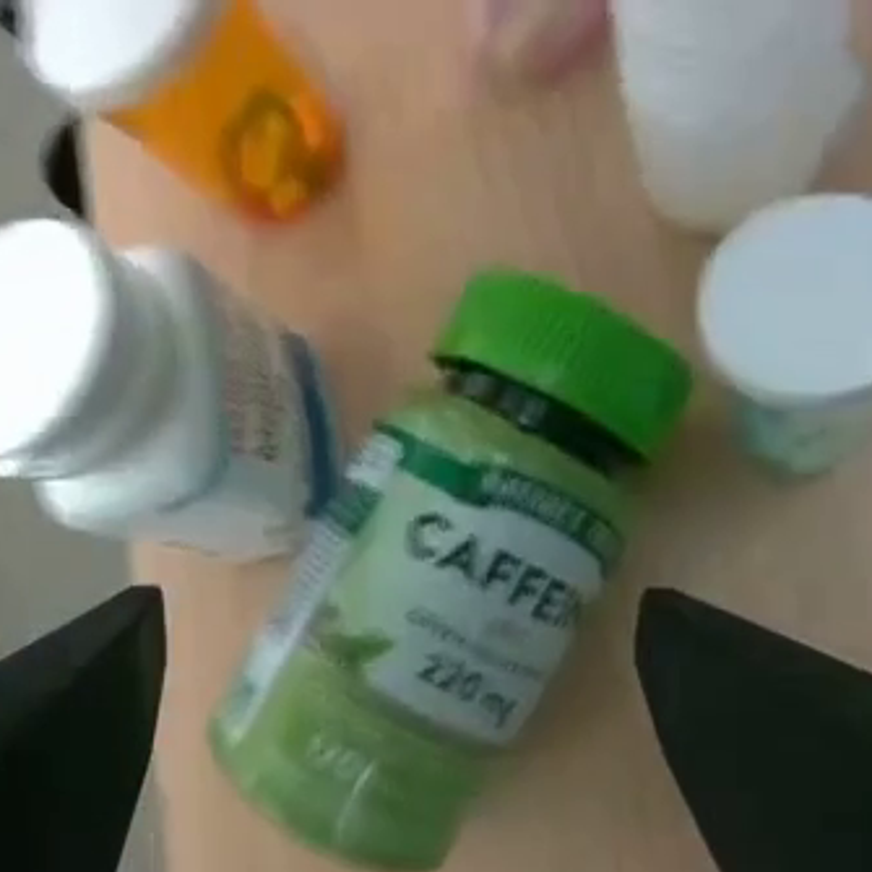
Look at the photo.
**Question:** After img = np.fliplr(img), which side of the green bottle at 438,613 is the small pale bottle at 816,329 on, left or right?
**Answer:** left

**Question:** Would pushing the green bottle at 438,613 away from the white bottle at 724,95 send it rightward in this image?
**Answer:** no

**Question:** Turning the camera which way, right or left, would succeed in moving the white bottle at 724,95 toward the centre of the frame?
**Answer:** right

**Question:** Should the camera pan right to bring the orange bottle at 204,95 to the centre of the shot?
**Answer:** no

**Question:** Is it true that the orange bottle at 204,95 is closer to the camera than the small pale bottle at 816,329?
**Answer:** no

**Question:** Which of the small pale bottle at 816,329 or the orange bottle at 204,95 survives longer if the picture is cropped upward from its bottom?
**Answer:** the orange bottle

